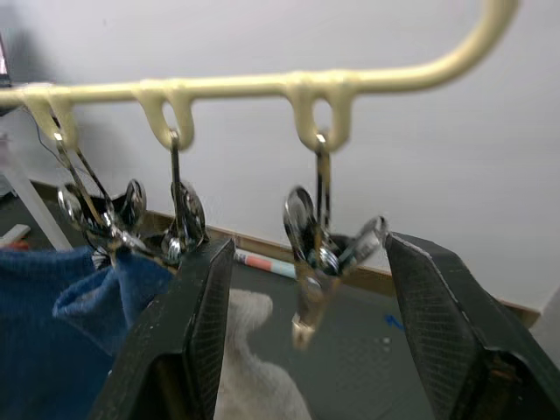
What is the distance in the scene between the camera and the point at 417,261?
8.2cm

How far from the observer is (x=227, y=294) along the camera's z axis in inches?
3.71

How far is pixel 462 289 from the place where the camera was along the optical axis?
0.223 feet

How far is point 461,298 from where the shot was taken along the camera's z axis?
0.07 metres

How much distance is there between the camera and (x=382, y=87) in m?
0.10

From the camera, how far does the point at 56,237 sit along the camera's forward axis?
104.2 cm

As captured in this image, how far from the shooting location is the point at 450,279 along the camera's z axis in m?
0.07

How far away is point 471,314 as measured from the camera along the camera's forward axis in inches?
2.48

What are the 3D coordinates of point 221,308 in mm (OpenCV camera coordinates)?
(-15, 25, 84)

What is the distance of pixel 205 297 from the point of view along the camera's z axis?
7.0 cm

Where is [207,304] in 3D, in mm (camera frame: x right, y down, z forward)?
(-15, 21, 71)
